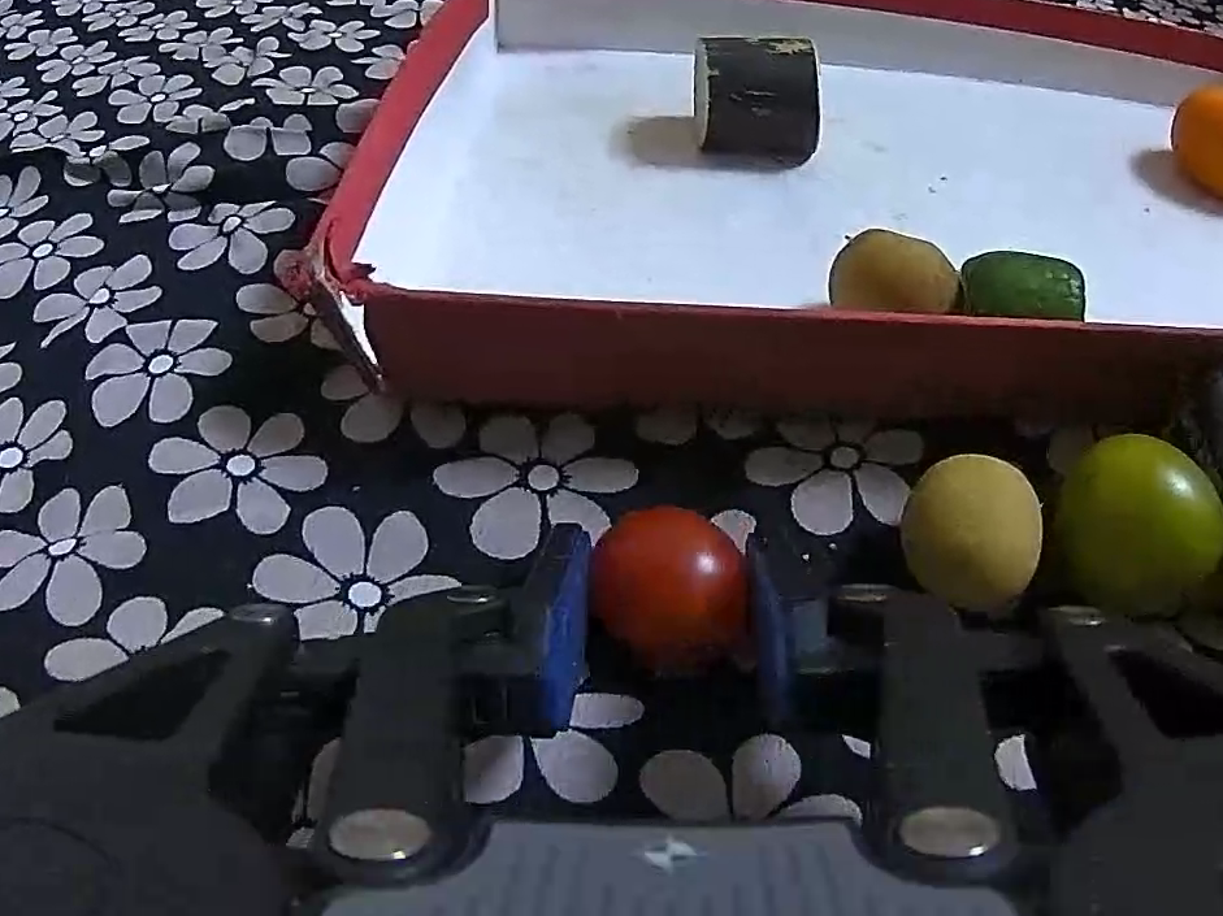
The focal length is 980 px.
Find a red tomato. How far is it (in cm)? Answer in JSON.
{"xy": [672, 585], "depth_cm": 13.4}
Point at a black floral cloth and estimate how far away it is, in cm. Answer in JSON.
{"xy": [25, 257], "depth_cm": 23.5}
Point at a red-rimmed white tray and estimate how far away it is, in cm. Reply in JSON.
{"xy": [911, 346], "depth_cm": 18.4}
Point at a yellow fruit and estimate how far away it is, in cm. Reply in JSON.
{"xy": [971, 532], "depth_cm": 16.5}
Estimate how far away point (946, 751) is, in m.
0.071
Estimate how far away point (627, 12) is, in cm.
33.3
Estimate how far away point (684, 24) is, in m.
0.336
